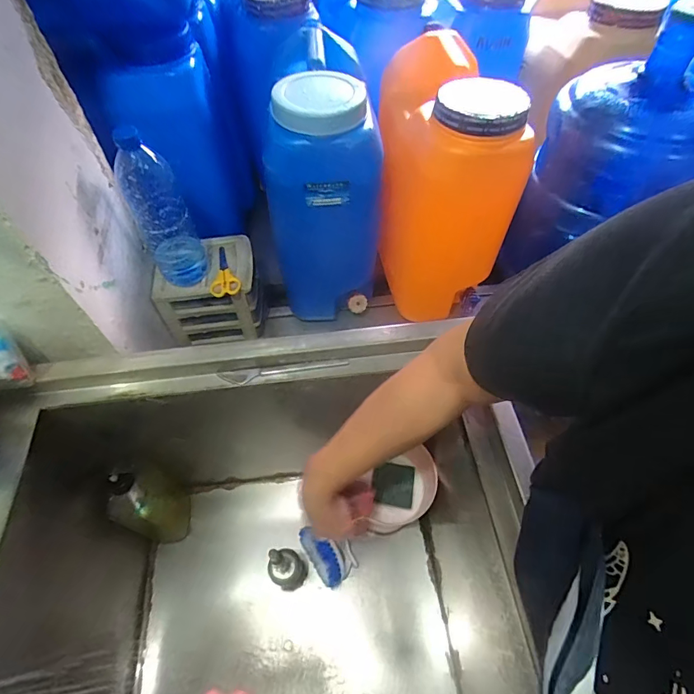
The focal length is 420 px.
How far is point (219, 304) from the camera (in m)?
0.724
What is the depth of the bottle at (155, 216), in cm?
64.1
